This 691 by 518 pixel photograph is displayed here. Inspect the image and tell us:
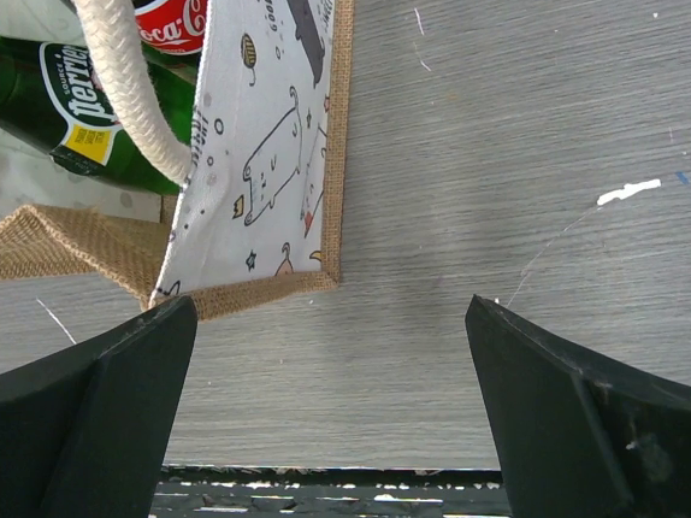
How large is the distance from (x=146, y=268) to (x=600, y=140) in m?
0.240

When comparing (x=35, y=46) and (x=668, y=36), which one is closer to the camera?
(x=35, y=46)

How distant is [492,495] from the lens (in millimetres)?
280

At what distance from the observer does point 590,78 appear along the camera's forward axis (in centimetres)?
25.9

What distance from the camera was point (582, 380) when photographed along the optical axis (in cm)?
8.3

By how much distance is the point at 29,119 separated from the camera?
190 millimetres

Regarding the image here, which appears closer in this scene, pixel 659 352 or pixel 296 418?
pixel 659 352

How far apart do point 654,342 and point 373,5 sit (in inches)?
9.90

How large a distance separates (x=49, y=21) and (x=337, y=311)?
0.739 ft

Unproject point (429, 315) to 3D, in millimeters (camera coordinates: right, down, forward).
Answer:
(50, 34, 286)

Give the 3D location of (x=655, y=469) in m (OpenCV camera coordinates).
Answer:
(0.042, 0.028, 0.064)

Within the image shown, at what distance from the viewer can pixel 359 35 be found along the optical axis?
28.8cm

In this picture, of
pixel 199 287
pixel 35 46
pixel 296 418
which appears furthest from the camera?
pixel 296 418

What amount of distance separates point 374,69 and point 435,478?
0.827 ft

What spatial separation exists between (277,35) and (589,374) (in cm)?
16.6

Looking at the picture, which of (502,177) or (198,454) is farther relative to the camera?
(198,454)

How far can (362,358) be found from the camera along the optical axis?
29.7 cm

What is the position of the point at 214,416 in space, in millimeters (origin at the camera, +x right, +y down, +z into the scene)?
(-90, 108, 324)

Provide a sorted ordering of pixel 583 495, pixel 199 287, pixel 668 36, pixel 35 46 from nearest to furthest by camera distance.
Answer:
pixel 583 495 < pixel 199 287 < pixel 35 46 < pixel 668 36

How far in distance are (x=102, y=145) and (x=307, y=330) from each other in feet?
0.527

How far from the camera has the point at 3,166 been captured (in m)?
0.207

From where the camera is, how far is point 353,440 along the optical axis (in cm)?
30.0

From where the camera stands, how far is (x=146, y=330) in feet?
0.367
